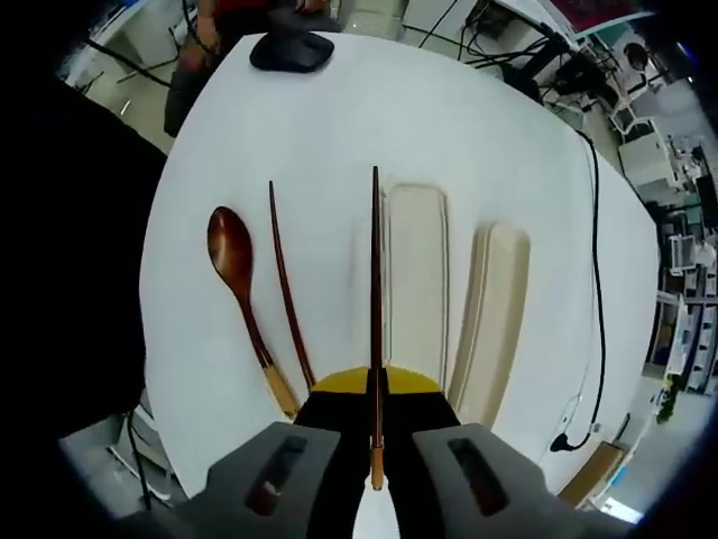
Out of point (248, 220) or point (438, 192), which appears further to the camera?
point (438, 192)

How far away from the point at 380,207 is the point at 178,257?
19.0cm

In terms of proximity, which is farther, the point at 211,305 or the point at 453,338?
the point at 453,338

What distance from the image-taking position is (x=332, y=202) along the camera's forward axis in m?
0.187

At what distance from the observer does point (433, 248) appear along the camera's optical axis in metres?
0.196

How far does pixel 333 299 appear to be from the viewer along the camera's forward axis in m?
0.184

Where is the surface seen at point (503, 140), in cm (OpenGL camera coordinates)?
(15.3, 14.1, -21.7)

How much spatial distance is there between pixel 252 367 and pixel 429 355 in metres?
0.153

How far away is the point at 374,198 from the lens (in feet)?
0.613

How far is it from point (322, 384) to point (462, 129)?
25.5cm

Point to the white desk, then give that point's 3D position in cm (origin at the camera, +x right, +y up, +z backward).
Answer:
[470,124], at (10.9, 15.2, -21.2)

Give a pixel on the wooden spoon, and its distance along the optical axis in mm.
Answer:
(233,264), 162 mm

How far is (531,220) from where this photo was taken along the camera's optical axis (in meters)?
0.217

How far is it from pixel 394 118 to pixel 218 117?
0.183 metres

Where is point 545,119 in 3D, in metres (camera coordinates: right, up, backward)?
(0.265, 0.218, -0.237)

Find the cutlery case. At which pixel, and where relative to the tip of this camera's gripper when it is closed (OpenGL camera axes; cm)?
(417, 282), offset (2.7, 3.9, -6.6)

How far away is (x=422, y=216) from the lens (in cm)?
19.6

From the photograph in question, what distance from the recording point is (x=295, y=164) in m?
0.184

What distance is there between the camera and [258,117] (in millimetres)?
180
